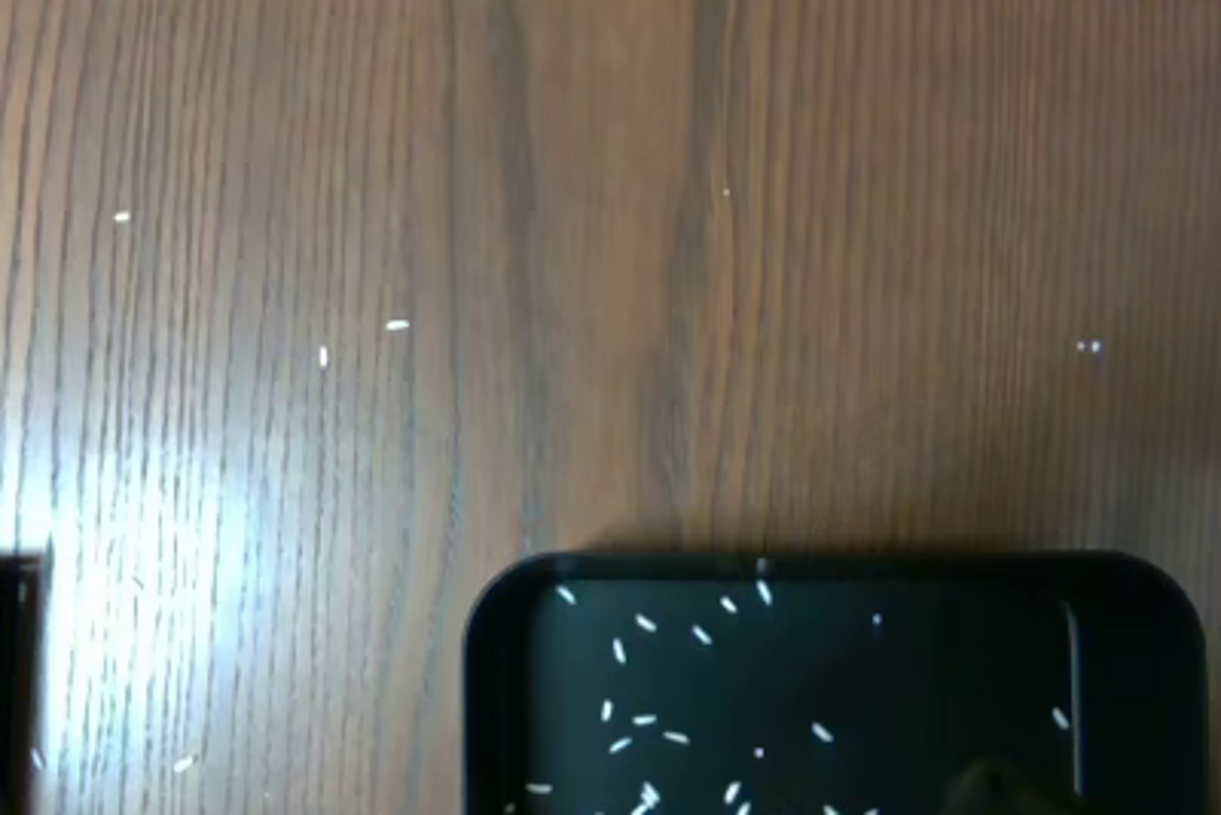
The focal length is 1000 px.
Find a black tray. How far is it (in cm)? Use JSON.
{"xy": [914, 651], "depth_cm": 28.6}
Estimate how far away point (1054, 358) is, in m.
0.291
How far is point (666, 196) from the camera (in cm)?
29.7
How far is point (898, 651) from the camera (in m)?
0.286
